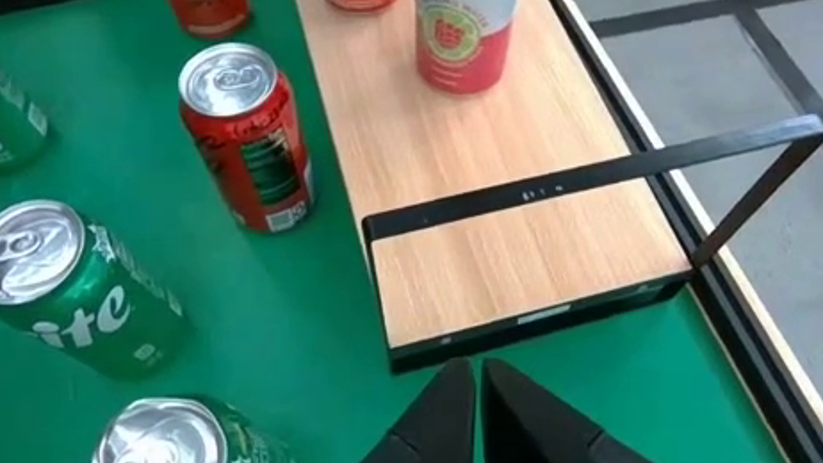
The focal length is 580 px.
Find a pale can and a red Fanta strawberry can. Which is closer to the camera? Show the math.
Pale can: pixel (182, 454), depth: about 23.1 cm
Red Fanta strawberry can: pixel (464, 2), depth: about 33.7 cm
Compare the depths: 23.1 < 33.7
Answer: pale can
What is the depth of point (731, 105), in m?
1.506
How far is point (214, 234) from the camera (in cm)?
41.8
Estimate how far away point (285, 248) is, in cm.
41.4
